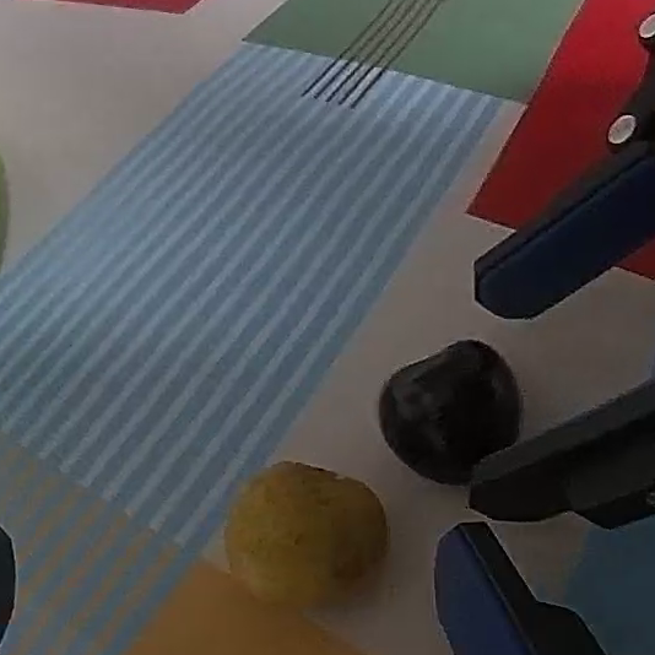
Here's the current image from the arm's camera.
To get to the yellow-brown fruit at pixel <307, 531>, must the dark plum move right or left in the picture?
left
Is the yellow-brown fruit at pixel <307, 531> too wide for the jaws at an opening of 4cm? True or false?
false
On the screen, to get to the yellow-brown fruit at pixel <307, 531>, which vertical direction does the dark plum need to take?
down
